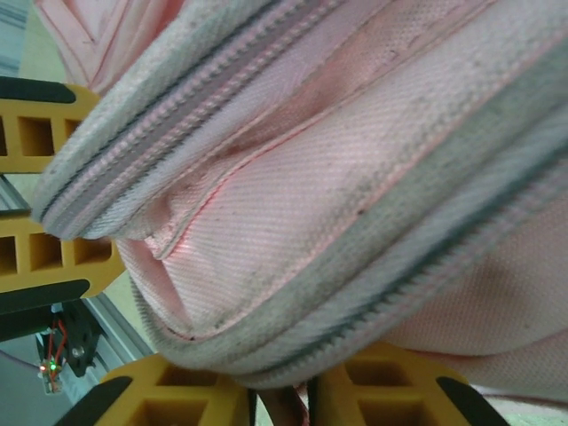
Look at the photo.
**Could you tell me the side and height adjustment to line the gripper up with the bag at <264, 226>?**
Shift it 0 inches left and 2 inches up.

